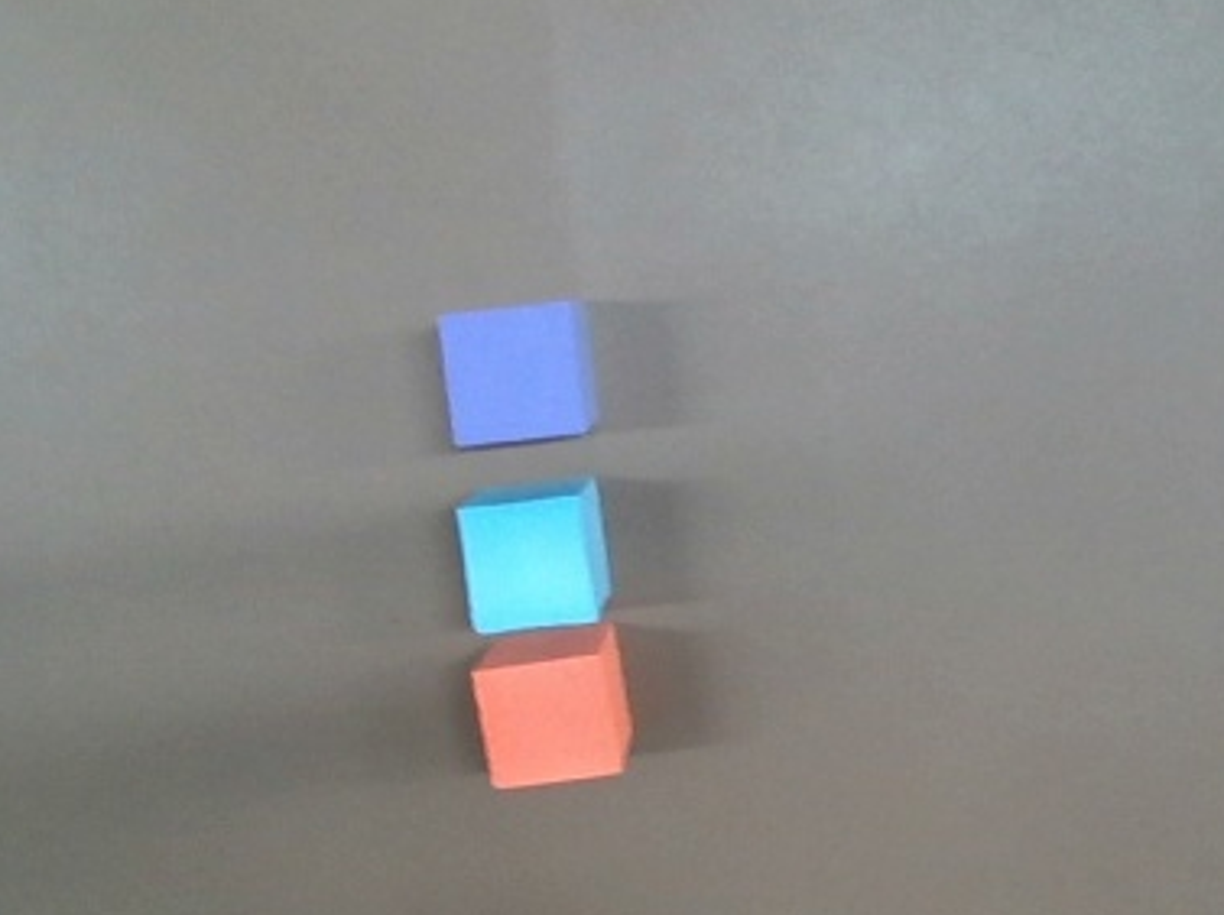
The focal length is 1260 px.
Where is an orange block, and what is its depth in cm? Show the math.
Location: (550, 689)
Edge pixels: (480, 717), (625, 696)
Apparent span = √((625 - 480)² + (717 - 696)²) = 147 px
Actual span ≈ 7.0 cm
Distance from the camera = focal length · actual span / apparent span = 1260 · 7.0 / 147 = 60.0 cm
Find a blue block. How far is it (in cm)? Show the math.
Location: (521, 374)
Edge pixels: (447, 382), (592, 365)
Apparent span = √((592 - 447)² + (382 - 365)²) = 146 px
Actual span ≈ 6.6 cm
Distance from the camera = focal length · actual span / apparent span = 1260 · 6.6 / 146 = 57.0 cm
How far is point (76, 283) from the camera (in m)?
0.625
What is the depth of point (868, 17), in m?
0.590
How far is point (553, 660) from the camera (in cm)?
59.6
